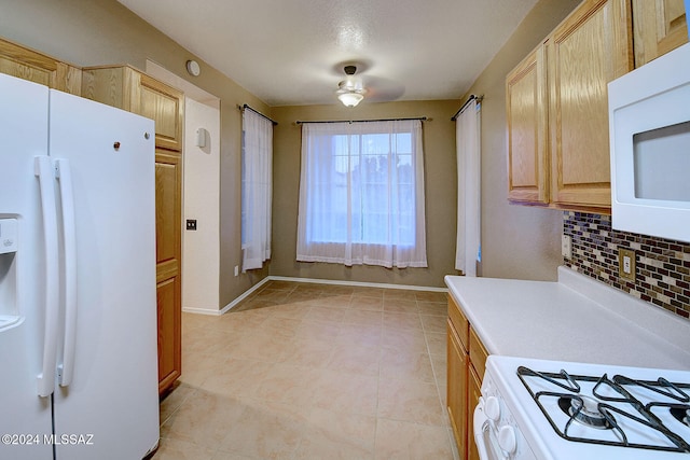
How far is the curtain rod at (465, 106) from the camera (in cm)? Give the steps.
Opposite edges: (450, 119), (483, 96)
True size ≈ 44.7 cm
Size in pixels = √((483 - 450)² + (119 - 96)²) = 40 px
Focal length ≈ 280 px
Depth = focal length · true size / size in pixels = 280 · 44.7 / 40 = 312.9 cm
